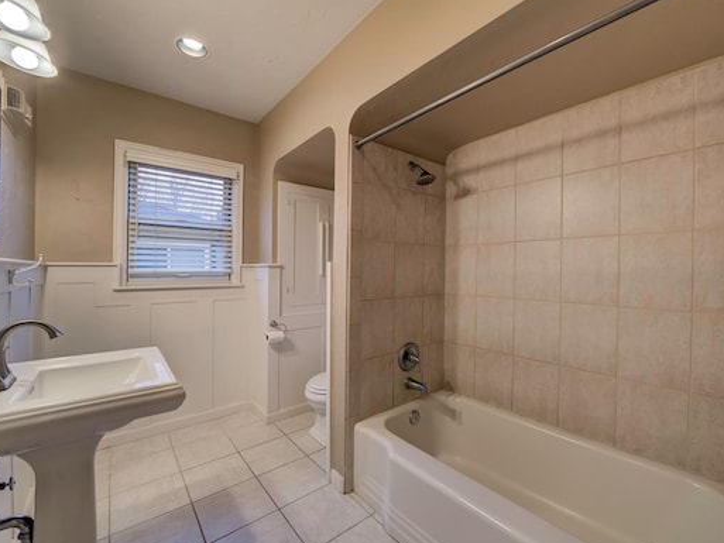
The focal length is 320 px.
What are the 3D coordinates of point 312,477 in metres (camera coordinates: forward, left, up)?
(1.94, 0.27, -1.20)

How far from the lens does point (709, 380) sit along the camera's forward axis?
47.0 inches

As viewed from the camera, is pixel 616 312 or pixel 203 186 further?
pixel 203 186

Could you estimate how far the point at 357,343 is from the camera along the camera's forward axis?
1786 mm

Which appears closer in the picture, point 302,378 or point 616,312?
point 616,312

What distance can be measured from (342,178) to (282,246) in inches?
41.5

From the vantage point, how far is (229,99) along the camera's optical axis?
95.8 inches

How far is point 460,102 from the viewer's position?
5.21 ft

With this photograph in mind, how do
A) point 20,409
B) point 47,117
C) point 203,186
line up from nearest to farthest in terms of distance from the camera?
point 20,409 < point 47,117 < point 203,186

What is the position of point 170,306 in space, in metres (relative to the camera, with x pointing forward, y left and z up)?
(2.50, 1.39, -0.25)

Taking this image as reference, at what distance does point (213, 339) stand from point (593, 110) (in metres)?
2.91

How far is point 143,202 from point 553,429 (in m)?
2.97

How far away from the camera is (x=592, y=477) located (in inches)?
57.3

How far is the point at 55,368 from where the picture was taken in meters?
1.54

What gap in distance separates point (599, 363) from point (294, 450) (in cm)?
191

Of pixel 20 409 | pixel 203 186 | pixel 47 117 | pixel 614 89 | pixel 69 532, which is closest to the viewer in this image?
pixel 20 409

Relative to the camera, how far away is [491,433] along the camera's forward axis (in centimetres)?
183

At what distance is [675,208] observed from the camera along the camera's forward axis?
1.27 meters

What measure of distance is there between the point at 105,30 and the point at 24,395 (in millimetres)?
1809

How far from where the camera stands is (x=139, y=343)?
7.88ft

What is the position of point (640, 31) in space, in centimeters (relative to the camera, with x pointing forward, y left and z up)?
(107, -101, 87)

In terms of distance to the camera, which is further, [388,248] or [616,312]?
[388,248]

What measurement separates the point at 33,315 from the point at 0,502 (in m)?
1.01
